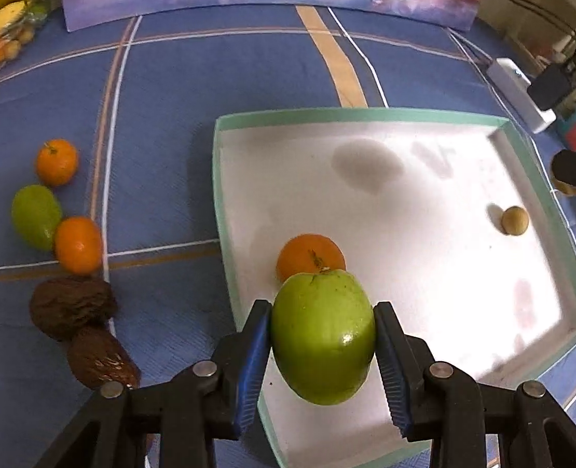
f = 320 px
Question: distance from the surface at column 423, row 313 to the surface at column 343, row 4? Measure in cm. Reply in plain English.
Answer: Best guess: 37.7 cm.

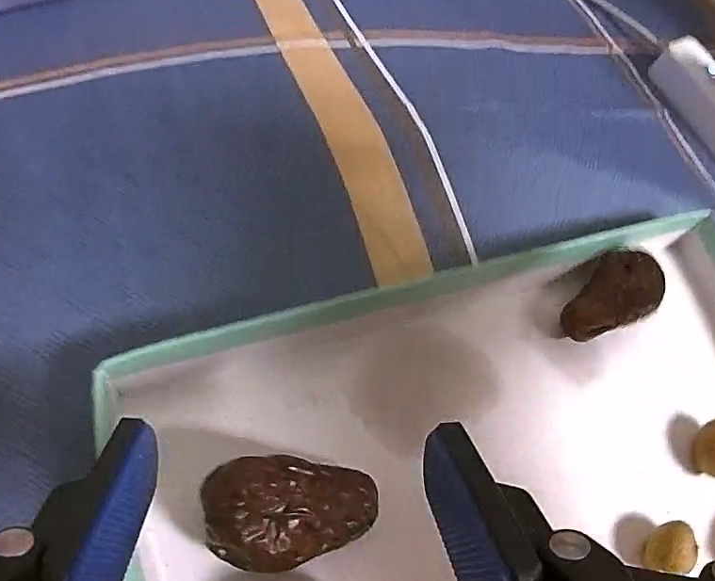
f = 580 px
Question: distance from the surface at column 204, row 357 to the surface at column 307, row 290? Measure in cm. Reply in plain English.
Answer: Best guess: 5.0 cm.

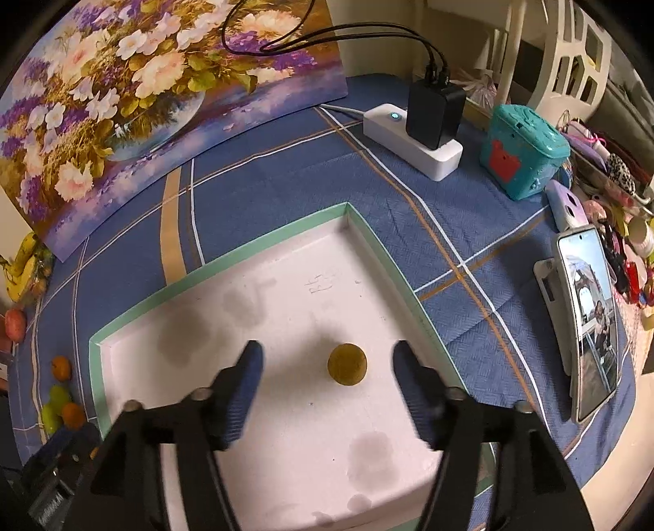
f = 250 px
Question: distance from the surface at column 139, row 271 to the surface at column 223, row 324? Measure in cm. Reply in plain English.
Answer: Best guess: 13.2 cm.

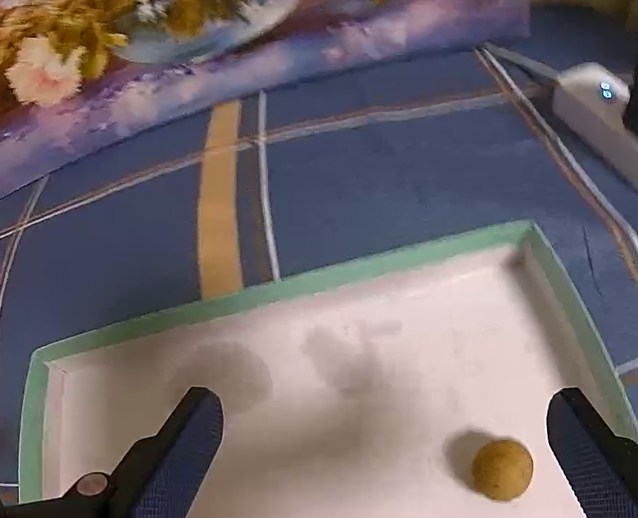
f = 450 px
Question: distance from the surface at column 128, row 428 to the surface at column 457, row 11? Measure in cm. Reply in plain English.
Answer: Best guess: 39.2 cm.

